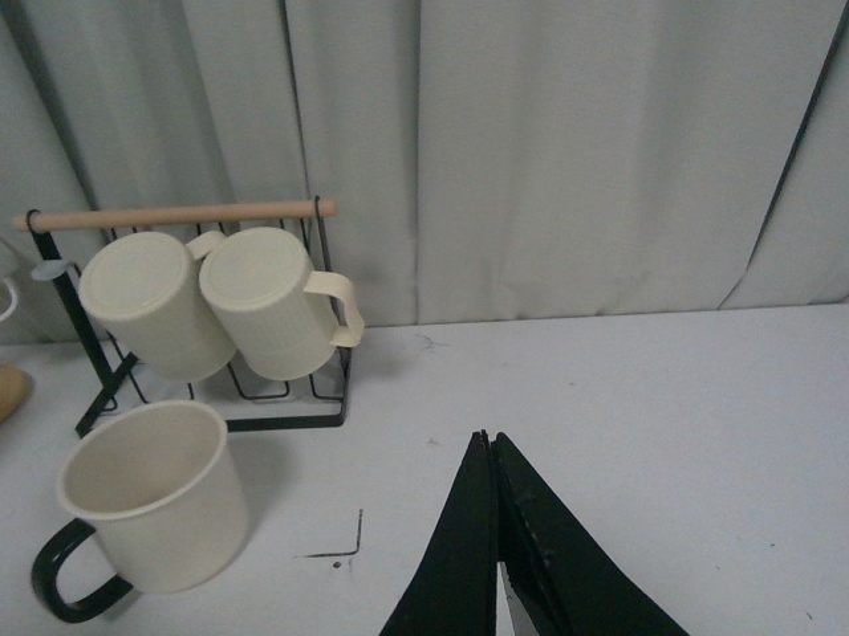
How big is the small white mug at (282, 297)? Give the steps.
Real span ≈ 11.7 cm
Endpoints: (240, 231), (324, 362)
Span in pixels = √((324 − 240)² + (362 − 231)²) = 156 px
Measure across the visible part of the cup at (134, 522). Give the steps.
Real span ≈ 11.0 cm
Endpoints: (104, 425), (157, 593)
Span in pixels = √((157 − 104)² + (593 − 425)²) = 176 px
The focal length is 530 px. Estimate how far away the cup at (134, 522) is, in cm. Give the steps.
Distance = focal length × real span ÷ span in pixels = 530 × 11.0 ÷ 176 = 33.1 cm
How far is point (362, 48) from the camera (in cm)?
40.0
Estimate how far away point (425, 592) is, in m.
0.062
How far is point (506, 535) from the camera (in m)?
0.080
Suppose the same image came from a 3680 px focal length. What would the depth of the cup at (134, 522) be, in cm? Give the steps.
Distance = focal length × real span ÷ span in pixels = 3680 × 11.0 ÷ 176 = 230.0 cm
